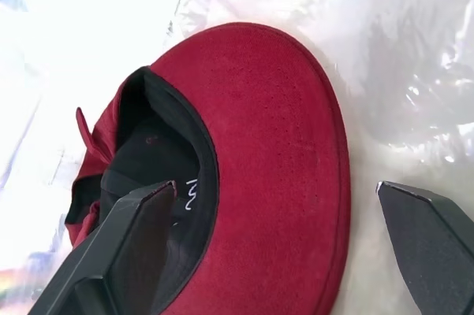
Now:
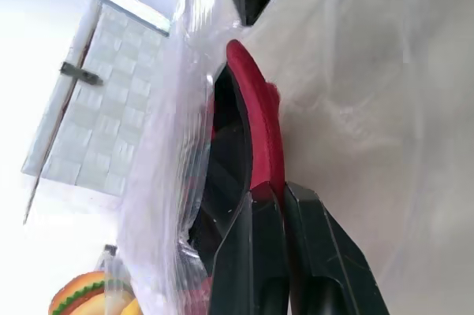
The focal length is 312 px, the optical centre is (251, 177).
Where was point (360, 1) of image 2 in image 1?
out of view
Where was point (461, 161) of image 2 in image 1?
out of view
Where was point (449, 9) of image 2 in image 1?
out of view
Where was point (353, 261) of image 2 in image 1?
on the gripper
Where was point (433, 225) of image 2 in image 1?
out of view
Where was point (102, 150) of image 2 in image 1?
out of view
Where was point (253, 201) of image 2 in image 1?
on the gripper
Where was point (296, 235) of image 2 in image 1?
on the gripper
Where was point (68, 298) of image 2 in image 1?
out of view
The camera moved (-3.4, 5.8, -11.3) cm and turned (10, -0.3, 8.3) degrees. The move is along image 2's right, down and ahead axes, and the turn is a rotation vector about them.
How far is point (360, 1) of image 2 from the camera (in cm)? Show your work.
In image 1: out of view, so can't triangulate
Estimated depth ≈ 23.5 cm
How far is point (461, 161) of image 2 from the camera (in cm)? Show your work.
In image 1: out of view, so can't triangulate
Estimated depth ≈ 15.1 cm
